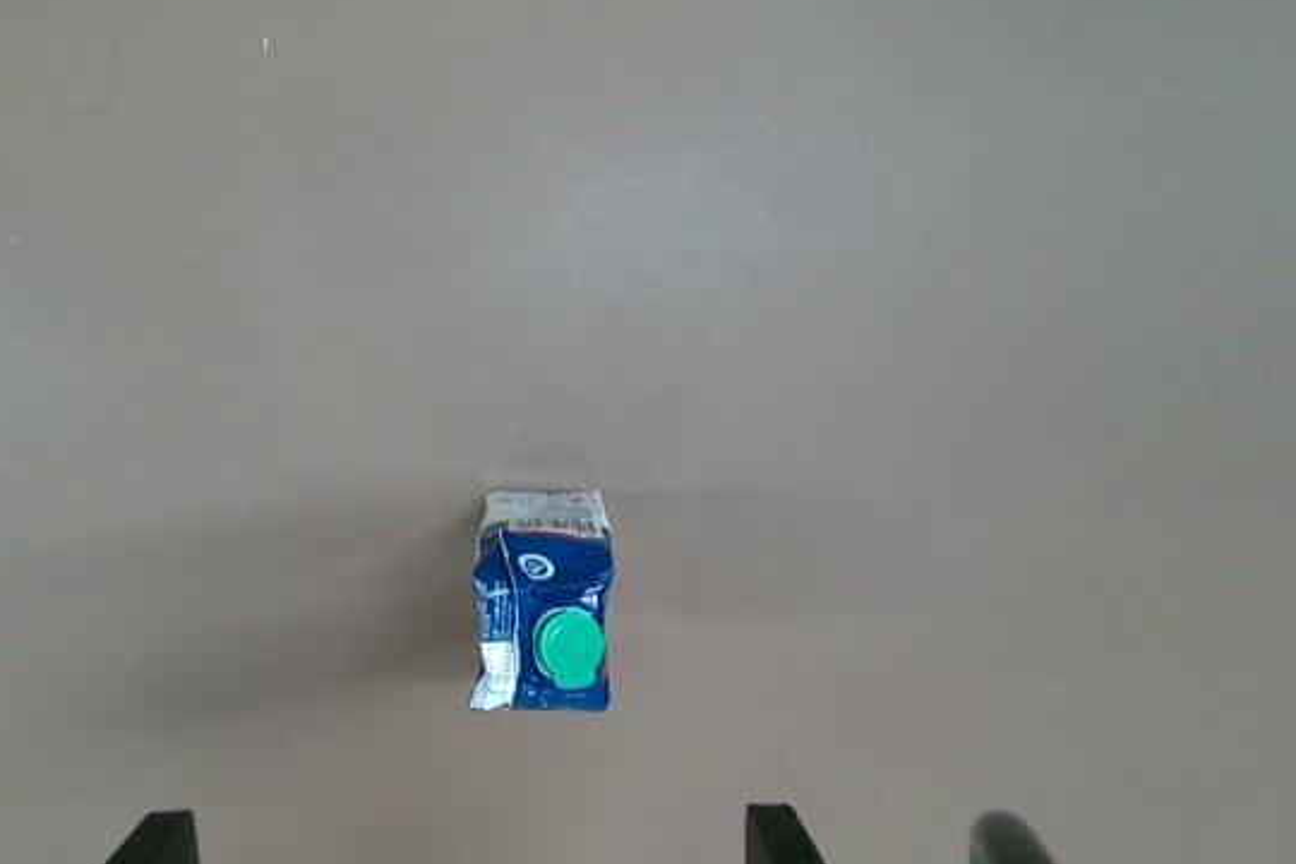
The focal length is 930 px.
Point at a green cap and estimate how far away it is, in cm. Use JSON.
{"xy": [567, 637], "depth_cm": 42.3}
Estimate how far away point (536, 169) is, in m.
0.584
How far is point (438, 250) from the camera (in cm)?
59.2
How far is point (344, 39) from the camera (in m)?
0.572
